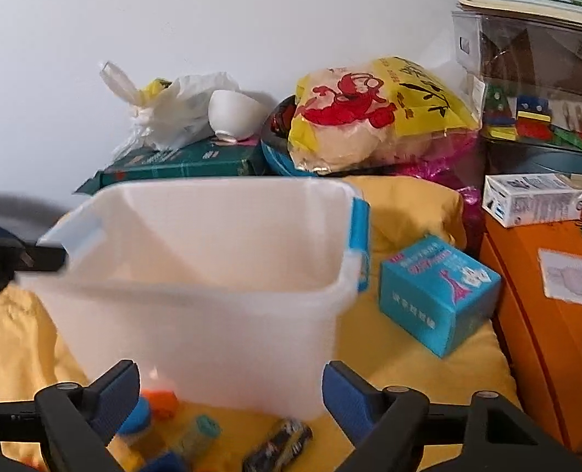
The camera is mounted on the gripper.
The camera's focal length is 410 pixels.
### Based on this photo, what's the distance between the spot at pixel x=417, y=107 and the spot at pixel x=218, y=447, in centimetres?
distance from the spot at pixel x=417, y=107 to the spot at pixel x=218, y=447 is roughly 43.3 cm

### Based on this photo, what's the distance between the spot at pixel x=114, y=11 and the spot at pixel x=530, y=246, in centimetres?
distance from the spot at pixel x=114, y=11 to the spot at pixel x=530, y=246 is roughly 79.3 cm

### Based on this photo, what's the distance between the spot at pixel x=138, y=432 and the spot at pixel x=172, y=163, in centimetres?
distance from the spot at pixel x=138, y=432 to the spot at pixel x=172, y=163 is roughly 45.2 cm

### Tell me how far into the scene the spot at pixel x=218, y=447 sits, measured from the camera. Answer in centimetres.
The spot at pixel x=218, y=447 appears at a camera distance of 28.4 cm.

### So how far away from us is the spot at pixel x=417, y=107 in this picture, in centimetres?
Looking through the camera, the spot at pixel x=417, y=107 is about 47.8 cm away.

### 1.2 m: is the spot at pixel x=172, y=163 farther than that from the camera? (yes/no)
no

